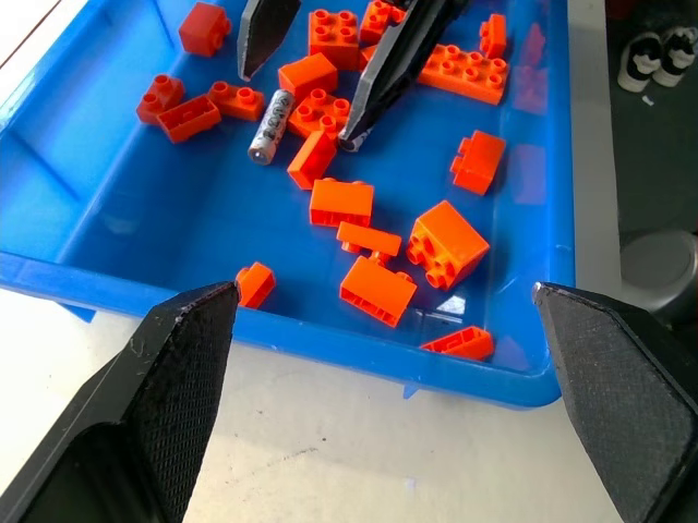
Measured from the camera, the spot at [385, 95] is 187 mm away.
From the viewpoint of this photo, the battery at [269, 124] is 229 mm away.
Out of the spot at [357, 477] and the spot at [553, 71], closest to the camera is the spot at [357, 477].
